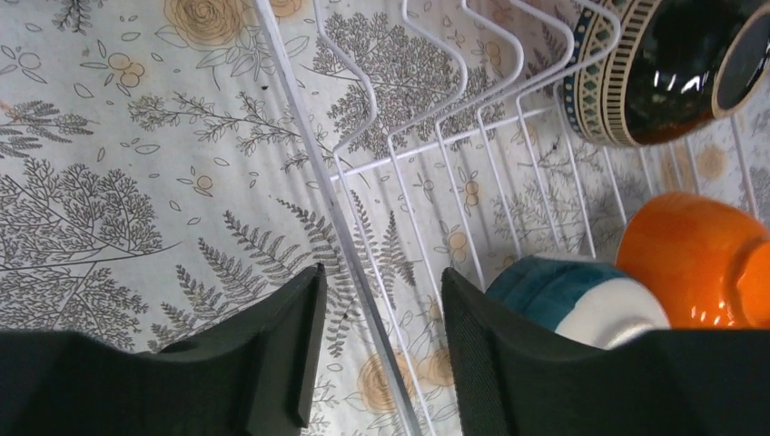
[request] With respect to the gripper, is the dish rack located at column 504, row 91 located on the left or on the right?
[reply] right
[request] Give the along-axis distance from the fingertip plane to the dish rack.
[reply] 16.0 cm
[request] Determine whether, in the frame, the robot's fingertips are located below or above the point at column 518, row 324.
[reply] above
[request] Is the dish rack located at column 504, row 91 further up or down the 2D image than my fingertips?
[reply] up
